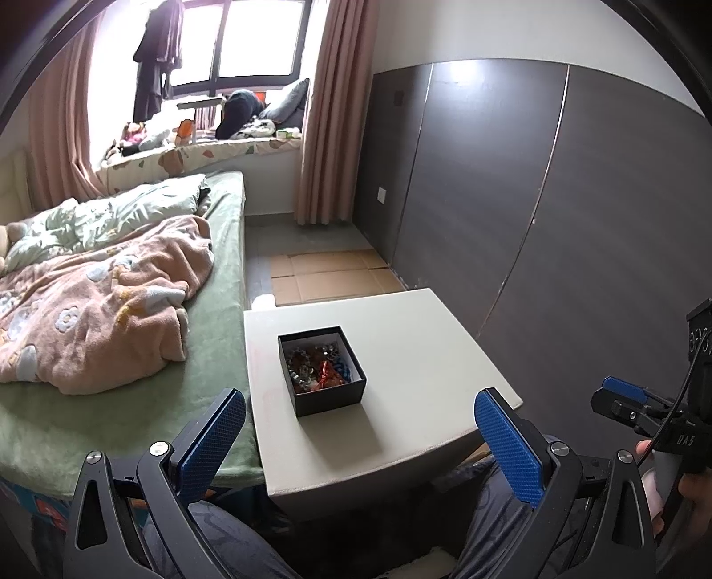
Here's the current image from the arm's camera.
Give the depth of the dark panelled wall at (556, 201) relative to the camera. Tell me briefly. The camera is 0.578 m from the dark panelled wall at (556, 201).
Tell me how much more distant the pale low table at (401, 338) is than pixel (429, 394). Tell me briefly. 0.098 m.
depth from camera for the green sheet at (228, 256)
Tell me briefly. Estimated at 0.688 m.
In terms of depth, which comes first from the camera: pixel (405, 233) or the open black box at (321, 370)? Tell me briefly. Should be the open black box at (321, 370).
What's the 3D distance pixel (167, 405) to the dark panelled wall at (556, 201)? Tell me briefly. It comes to 1.000 m.
I need the actual distance from the green sheet at (228, 256) to the open black box at (321, 370), not the on-screen one. Tell me briefly. Roughly 0.471 m.
